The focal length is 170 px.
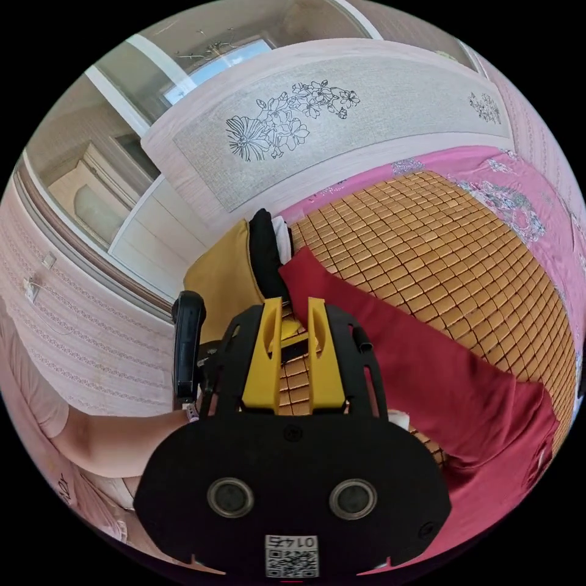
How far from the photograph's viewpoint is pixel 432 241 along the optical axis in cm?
26.0

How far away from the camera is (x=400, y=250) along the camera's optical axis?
28.5 cm

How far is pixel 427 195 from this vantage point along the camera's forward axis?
1.040 feet

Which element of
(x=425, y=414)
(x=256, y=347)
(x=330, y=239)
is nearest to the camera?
(x=256, y=347)

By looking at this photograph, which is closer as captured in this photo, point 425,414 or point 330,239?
point 425,414

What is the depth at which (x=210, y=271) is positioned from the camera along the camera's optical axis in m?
0.316

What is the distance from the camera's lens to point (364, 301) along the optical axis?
263 mm

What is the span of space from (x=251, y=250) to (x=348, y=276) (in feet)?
0.598

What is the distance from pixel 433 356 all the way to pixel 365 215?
34.5cm

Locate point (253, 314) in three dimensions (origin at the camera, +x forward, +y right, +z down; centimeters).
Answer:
(9.9, -2.4, 0.9)

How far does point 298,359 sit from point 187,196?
2.108 feet

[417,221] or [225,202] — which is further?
[225,202]

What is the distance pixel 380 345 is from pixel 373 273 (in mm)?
132

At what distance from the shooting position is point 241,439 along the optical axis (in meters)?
0.041

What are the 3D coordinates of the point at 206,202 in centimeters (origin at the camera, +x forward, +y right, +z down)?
(51.1, -31.3, -34.4)

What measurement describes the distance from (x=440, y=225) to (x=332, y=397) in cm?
41.1

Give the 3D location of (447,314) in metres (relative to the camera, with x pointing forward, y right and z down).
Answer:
(0.196, 0.231, 0.022)

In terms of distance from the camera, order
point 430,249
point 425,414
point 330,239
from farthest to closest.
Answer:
point 330,239 > point 430,249 > point 425,414

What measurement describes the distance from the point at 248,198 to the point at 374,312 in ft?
1.771

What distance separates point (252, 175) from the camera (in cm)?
46.4

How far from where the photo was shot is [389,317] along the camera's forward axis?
232 millimetres

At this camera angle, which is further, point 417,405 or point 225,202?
point 225,202

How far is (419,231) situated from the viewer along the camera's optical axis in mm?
284
